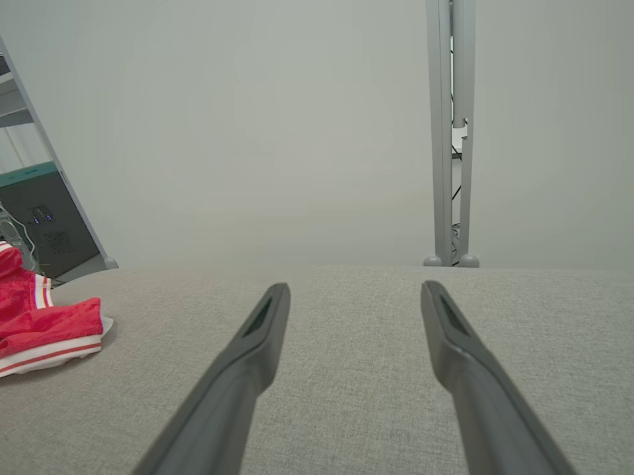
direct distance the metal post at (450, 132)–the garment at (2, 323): 644 mm
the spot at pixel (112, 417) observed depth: 239 mm
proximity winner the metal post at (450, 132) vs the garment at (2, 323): the garment
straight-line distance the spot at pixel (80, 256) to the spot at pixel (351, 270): 1942 mm
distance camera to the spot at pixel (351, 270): 415 mm
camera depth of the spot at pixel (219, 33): 646 mm
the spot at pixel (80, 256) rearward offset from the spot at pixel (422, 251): 1190 mm
